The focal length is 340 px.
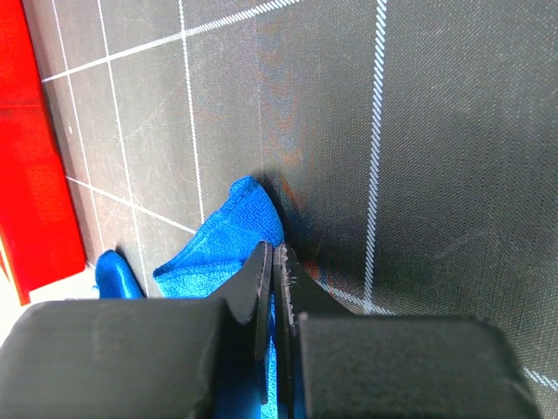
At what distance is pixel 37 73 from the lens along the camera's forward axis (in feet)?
1.24

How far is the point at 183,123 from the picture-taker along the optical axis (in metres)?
0.19

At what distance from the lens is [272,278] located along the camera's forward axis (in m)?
0.11

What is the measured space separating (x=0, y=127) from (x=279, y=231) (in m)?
0.37

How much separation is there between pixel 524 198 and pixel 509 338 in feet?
0.13

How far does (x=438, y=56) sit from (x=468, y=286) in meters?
0.07

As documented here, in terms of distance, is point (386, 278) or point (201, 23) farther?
point (201, 23)

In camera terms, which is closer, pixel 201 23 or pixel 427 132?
pixel 427 132

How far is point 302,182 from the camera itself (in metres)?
0.14

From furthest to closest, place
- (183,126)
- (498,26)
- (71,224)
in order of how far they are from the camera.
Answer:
(71,224) → (183,126) → (498,26)

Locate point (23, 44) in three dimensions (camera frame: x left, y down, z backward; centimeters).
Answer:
(27.9, -17.8, -36.7)

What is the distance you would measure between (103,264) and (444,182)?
306 millimetres

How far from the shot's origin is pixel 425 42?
0.09 m

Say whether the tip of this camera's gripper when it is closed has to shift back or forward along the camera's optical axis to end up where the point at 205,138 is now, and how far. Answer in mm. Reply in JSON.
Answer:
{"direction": "forward", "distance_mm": 27}

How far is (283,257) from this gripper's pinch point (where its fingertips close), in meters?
0.03

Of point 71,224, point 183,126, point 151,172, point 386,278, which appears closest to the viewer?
point 386,278

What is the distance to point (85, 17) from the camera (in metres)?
0.25

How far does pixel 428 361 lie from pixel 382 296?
94 mm

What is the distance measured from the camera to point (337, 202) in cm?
12.5

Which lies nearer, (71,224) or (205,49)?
(205,49)

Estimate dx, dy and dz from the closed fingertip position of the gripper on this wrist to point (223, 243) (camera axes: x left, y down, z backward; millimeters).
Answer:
(24, -2, -9)

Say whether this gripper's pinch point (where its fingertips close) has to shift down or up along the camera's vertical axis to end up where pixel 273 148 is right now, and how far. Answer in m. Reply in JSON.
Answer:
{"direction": "up", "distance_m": 0.043}

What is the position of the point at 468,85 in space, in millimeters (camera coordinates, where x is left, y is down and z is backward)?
(-48, -31, -86)

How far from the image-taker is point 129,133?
245 millimetres

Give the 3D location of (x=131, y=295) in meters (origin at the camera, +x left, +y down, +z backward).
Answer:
(0.134, 0.078, -0.305)

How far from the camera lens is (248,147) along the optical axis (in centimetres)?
15.4

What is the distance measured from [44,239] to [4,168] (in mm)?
88
